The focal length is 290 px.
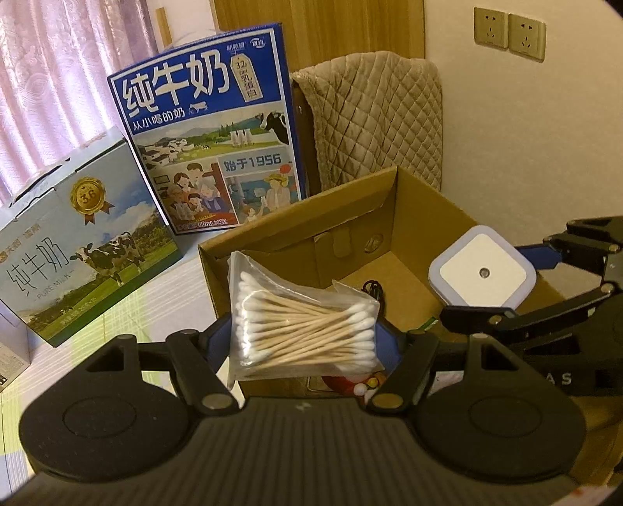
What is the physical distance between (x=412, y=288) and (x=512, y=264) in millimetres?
170

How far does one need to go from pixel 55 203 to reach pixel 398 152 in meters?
0.629

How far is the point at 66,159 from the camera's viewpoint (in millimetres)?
275

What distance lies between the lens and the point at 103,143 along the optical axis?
0.275m

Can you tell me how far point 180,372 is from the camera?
7.1cm

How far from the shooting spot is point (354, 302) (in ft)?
0.457

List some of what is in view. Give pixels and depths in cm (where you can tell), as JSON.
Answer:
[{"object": "open cardboard box", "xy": [351, 210], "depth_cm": 27.4}, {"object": "night light", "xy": [483, 276], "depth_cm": 16.1}, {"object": "black cable", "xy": [374, 290]}]

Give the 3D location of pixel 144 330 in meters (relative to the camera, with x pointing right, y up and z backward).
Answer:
(-0.206, -0.107, -0.324)

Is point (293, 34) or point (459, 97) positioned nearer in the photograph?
point (293, 34)

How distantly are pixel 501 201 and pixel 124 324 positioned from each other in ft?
2.682

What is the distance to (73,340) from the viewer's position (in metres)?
0.314

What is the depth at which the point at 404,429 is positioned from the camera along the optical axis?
5.0cm

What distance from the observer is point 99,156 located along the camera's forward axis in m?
0.254

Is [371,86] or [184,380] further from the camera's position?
[371,86]

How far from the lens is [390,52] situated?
1.540 feet

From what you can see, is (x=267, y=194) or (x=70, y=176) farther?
(x=267, y=194)

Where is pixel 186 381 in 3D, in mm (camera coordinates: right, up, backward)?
(-31, -35, -67)

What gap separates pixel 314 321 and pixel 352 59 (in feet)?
1.603
